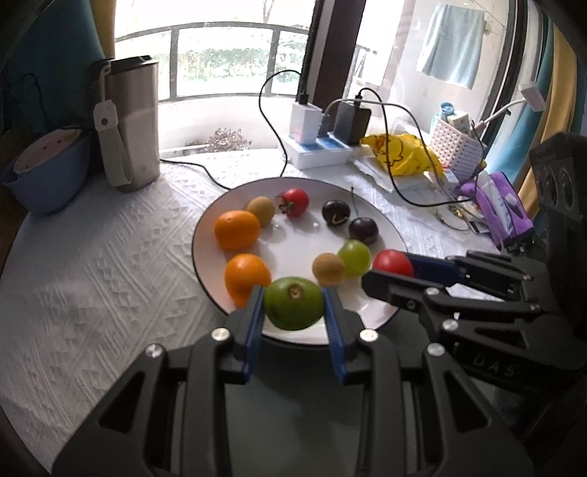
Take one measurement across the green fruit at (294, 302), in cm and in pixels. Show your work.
Actual size ~ 2.8 cm
Opposite edges: (294, 276), (294, 331)
Apparent size = 331 - 276 = 55 px
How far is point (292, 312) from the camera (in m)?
0.10
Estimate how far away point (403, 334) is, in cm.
15.6
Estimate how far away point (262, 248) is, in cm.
19.2
